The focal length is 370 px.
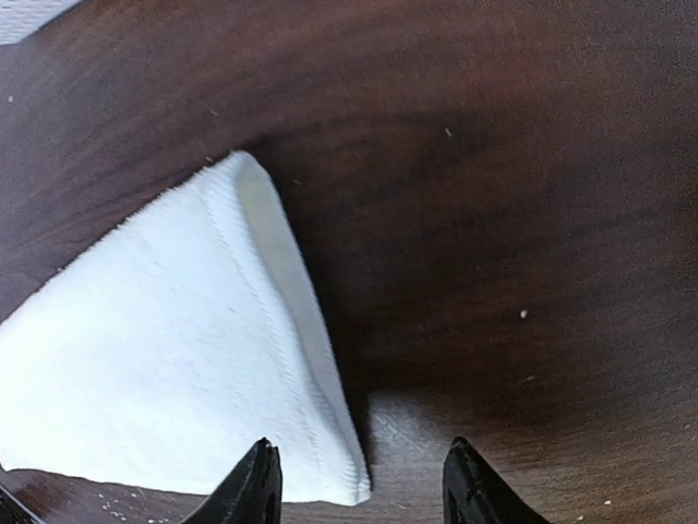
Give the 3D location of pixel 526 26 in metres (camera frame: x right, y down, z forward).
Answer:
(0.051, -0.069, 0.086)

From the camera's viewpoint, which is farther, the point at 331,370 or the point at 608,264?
the point at 331,370

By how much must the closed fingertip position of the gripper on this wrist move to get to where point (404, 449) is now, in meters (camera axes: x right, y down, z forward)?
(0.015, 0.009, 0.021)

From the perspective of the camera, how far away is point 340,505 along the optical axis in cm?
12.3

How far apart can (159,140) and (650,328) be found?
184 mm

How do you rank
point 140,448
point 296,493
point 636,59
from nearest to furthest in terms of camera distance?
1. point 636,59
2. point 296,493
3. point 140,448

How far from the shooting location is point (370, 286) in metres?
0.11

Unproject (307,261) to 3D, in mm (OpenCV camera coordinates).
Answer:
(-15, 0, 114)

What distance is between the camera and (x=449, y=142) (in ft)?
0.32

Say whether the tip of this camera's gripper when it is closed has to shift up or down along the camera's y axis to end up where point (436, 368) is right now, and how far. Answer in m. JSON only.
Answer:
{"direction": "up", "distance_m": 0.022}

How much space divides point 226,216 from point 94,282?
0.09 metres

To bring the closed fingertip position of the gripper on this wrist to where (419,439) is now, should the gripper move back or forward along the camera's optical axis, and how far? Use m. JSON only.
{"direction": "forward", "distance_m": 0.019}

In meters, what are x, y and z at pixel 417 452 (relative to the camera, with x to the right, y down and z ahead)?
(0.021, 0.064, 0.111)

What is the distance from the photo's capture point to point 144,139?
129 mm

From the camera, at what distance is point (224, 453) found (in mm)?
126

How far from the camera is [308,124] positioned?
0.11 meters

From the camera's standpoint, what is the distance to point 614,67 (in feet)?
0.26

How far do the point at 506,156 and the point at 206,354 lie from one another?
0.379 ft

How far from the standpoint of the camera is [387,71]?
10.0 cm

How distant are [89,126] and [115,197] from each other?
44mm

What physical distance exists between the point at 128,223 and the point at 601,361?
17.3 cm

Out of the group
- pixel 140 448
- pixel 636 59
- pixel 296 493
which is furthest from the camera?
pixel 140 448

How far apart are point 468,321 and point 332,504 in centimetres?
9.2

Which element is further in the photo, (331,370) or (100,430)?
(100,430)

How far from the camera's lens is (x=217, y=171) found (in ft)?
0.34

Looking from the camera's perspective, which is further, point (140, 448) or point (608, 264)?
point (140, 448)

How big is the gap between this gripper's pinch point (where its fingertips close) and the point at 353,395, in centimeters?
2.5
